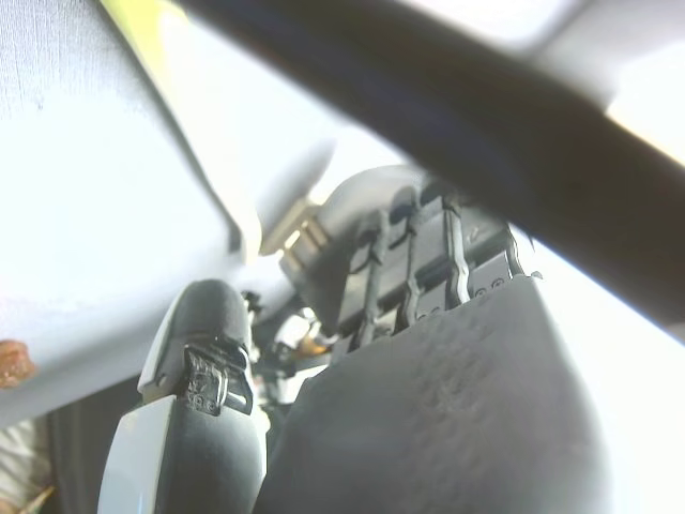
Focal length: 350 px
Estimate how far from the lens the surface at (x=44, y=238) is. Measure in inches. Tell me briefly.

Somewhere near 8.6 inches.

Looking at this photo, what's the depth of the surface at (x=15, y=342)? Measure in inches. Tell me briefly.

It's roughly 11.9 inches from the lens.

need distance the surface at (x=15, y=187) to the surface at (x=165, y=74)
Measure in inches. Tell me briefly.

The distance is about 4.0 inches.

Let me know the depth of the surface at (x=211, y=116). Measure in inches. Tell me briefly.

Estimated at 7.8 inches.

